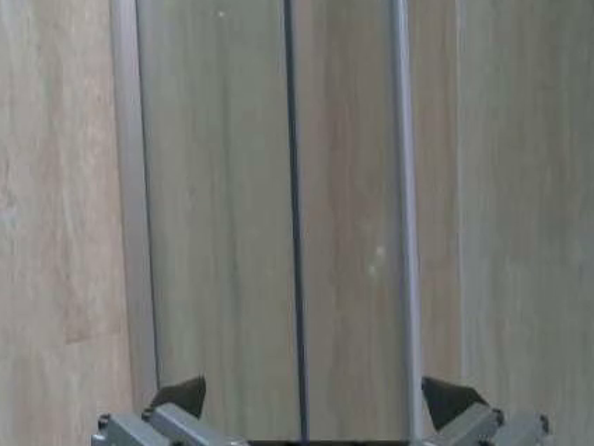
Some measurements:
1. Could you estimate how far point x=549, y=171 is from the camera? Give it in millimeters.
1009 millimeters
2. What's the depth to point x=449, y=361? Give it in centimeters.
116.2 centimeters
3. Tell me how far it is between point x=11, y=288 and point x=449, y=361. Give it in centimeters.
97.2 centimeters
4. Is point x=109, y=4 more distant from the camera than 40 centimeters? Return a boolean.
true
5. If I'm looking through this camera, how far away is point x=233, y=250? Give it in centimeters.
79.6 centimeters
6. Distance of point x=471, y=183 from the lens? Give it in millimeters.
1149 millimeters
